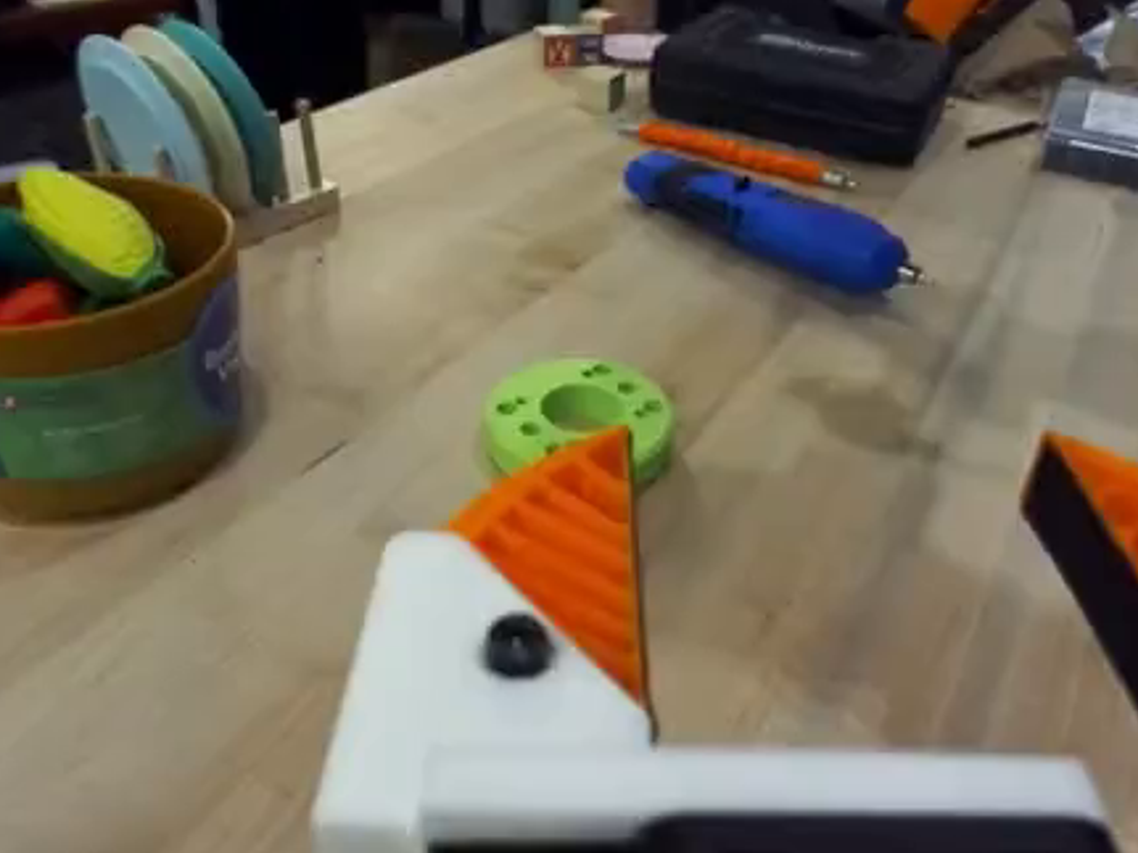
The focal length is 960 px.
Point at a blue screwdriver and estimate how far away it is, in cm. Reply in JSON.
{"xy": [772, 220], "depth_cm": 59.6}
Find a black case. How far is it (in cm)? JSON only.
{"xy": [801, 75], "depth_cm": 76.9}
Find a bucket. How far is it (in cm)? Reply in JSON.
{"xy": [64, 381], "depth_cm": 35.1}
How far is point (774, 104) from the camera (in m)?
0.778
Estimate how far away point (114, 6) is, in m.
1.401
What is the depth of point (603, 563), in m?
0.154
